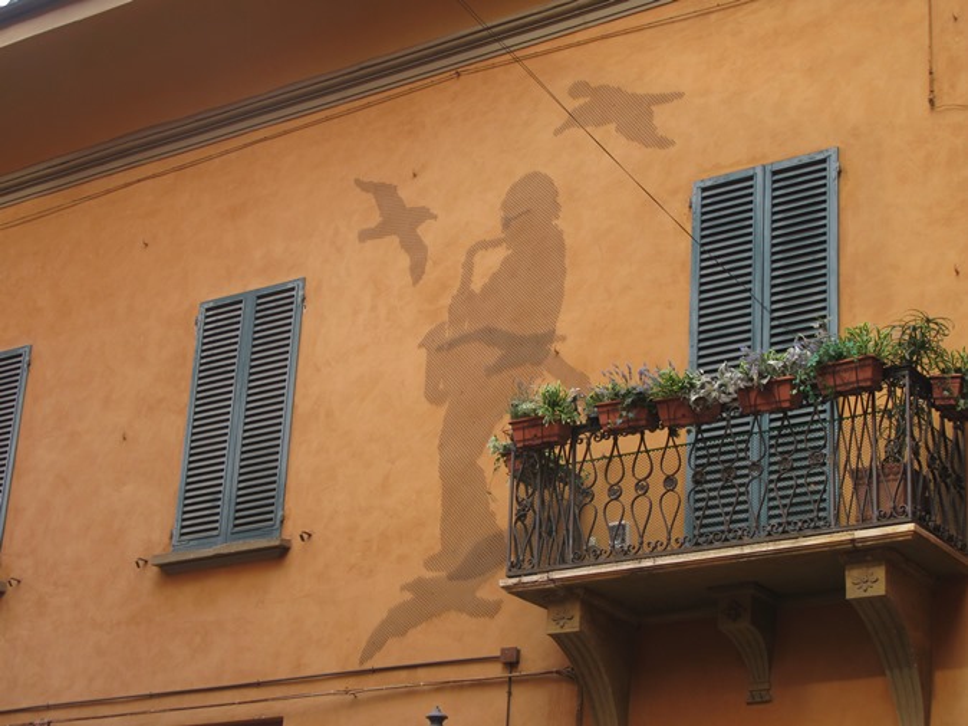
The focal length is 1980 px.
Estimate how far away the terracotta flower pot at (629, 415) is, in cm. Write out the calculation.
Opposite edges: (597, 418), (655, 416)
True span: about 32.6 cm
Span in the image = sqrt((655 - 597)^2 + (418 - 416)^2) = 58 px
Distance from the camera = focal length * true span / span in the image = 1980 * 32.6 / 58 = 1112.9 cm
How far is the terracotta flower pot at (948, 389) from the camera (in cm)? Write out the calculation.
Opposite edges: (931, 389), (964, 389)
True span: about 17.5 cm
Span in the image = 964 - 931 = 33 px
Distance from the camera = focal length * true span / span in the image = 1980 * 17.5 / 33 = 1050.0 cm
